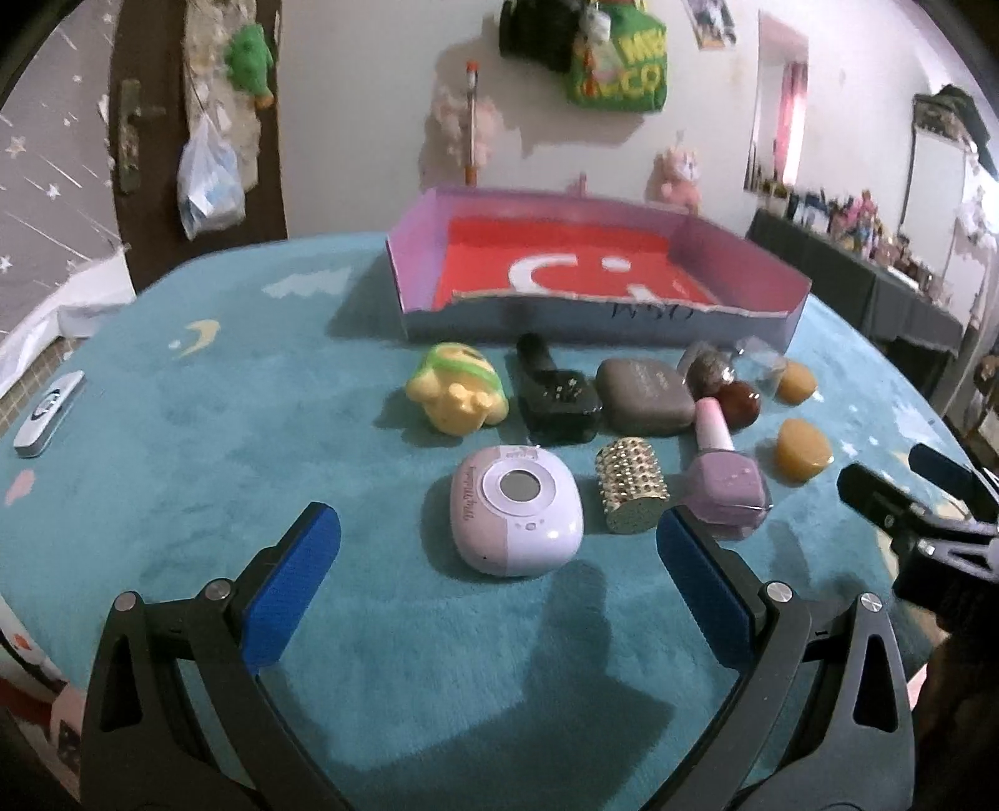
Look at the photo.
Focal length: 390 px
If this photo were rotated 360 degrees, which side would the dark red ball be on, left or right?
right
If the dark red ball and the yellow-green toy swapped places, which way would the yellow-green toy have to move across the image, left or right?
right
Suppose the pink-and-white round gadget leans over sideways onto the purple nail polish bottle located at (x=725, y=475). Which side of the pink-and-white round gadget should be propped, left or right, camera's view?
right
